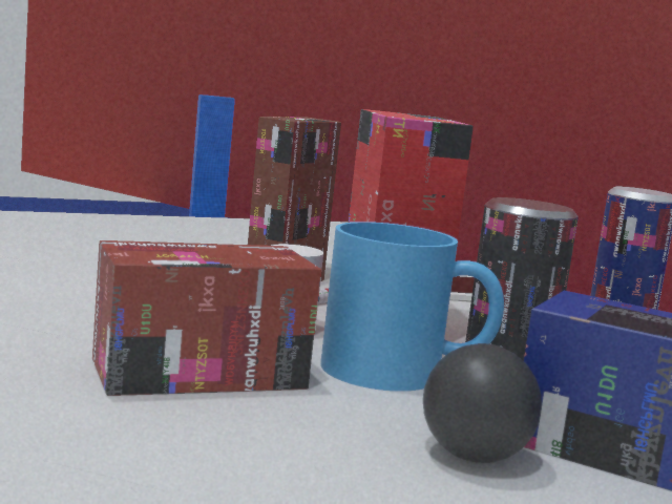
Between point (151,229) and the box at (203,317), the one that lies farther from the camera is point (151,229).
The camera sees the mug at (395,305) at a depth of 58.4 cm.
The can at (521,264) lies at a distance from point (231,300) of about 20.8 cm.
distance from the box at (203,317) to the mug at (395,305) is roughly 12.4 cm
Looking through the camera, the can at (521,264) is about 62.9 cm away.
